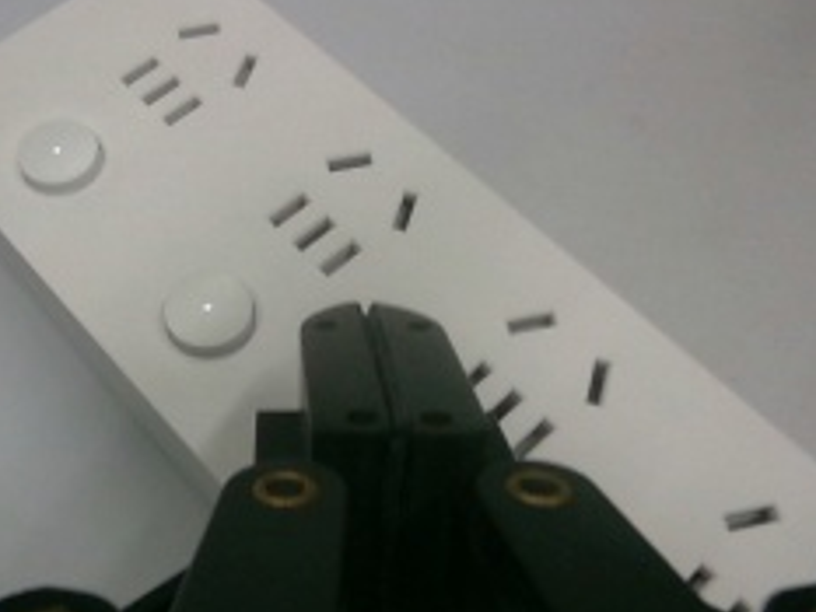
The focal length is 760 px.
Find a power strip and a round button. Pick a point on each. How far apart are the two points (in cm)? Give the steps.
Power strip: at (194, 180), depth ~ 13.4 cm
Round button: at (211, 302), depth ~ 12.2 cm
Difference across the image ~ 2.4 cm
Depth difference = 13.4 - 12.2 = 1.2 cm
Distance = sqrt(difference across the image**2 + depth difference**2) = sqrt(2.4**2 + 1.2**2) = 2.7 cm
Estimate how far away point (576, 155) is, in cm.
17.1
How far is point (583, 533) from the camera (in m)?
0.07
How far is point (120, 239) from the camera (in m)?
0.13
